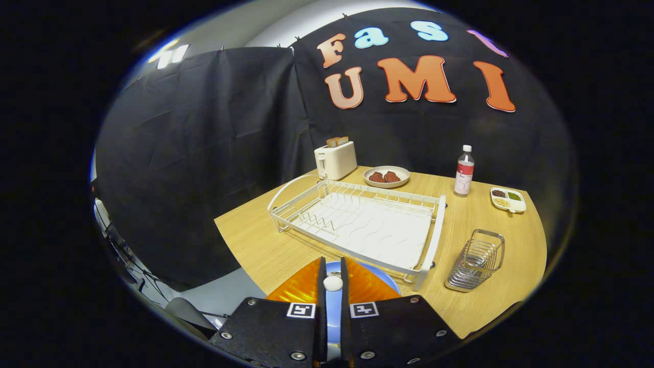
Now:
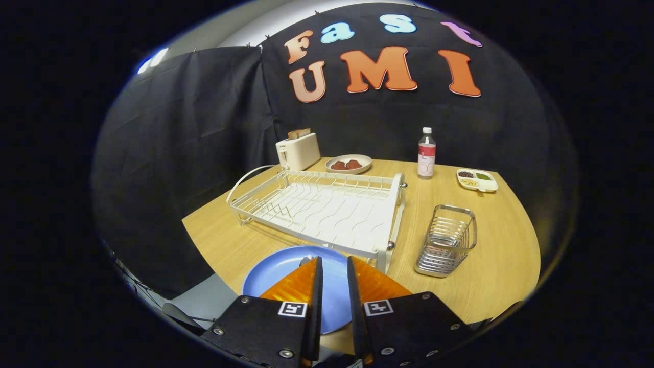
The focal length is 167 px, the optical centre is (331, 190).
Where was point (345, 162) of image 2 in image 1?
[383, 174]
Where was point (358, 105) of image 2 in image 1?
[396, 115]
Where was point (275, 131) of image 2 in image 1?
[310, 135]
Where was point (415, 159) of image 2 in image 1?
[452, 175]
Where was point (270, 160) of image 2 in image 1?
[304, 164]
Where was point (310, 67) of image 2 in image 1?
[347, 73]
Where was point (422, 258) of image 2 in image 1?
[454, 275]
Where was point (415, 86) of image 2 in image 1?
[453, 98]
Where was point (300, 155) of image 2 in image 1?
[338, 164]
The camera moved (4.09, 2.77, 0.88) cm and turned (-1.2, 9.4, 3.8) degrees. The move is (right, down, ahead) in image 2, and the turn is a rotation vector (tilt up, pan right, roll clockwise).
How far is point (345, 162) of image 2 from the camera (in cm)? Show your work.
Same point in image 1: (383, 174)
Lens distortion: small
Without the rotation = (383, 174) rotated by (1.2, -9.4, -3.8) degrees = (353, 169)
Parallax in x = 353 - 345 = 8 px, too small to triangulate
Depth by eye: about 71.2 cm
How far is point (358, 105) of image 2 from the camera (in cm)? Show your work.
Same point in image 1: (396, 115)
Lens distortion: too large to triangulate
Depth by eye: about 68.8 cm
